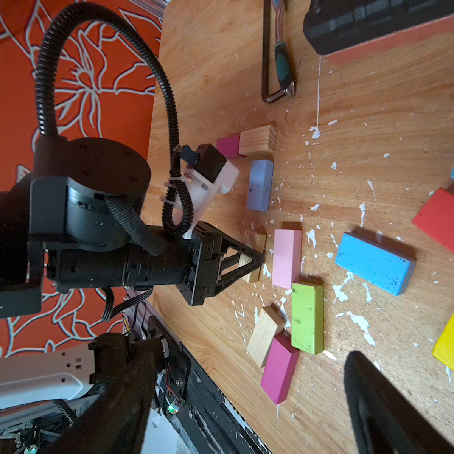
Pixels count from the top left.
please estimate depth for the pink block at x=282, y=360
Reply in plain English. The distance between the lens and the pink block at x=282, y=360 is 10.8 inches.
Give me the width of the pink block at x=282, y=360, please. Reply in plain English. Side to side, the width of the pink block at x=282, y=360 is about 1.2 inches.
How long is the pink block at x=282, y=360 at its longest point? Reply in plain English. The actual length of the pink block at x=282, y=360 is close to 2.6 inches.
